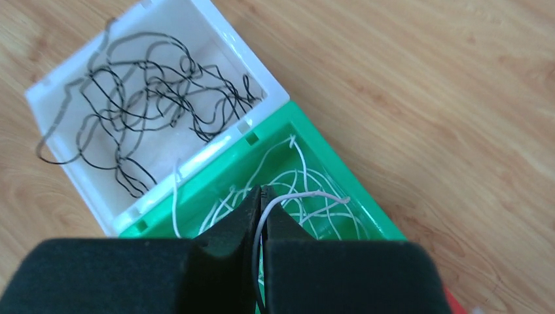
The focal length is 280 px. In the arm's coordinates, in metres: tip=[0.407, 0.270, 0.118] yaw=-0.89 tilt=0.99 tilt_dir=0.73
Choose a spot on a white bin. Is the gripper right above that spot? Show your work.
White bin: pixel (190, 19)
Spot straight below the gripper: (277, 191)
Offset right in the picture ≈ -0.058 m
Offset up in the picture ≈ 0.123 m
Picture right, in the arm's axes = (cos(yaw), sin(yaw)) = (cos(-0.89), sin(-0.89)) = (0.629, -0.777)
Picture up, in the arm's axes = (-sin(yaw), cos(yaw)) = (0.777, 0.629)
Move = offset right * picture right + offset up * picture up = -0.058 * (0.629, -0.777) + 0.123 * (0.777, 0.629) = (0.059, 0.122) m
Goal = tip + move = (0.407, 0.270) + (0.059, 0.122) = (0.466, 0.392) m
Distance to move = sqrt(0.059^2 + 0.122^2) = 0.136 m
Lined up (within 0.02 m)? 0.136 >= 0.02, so no
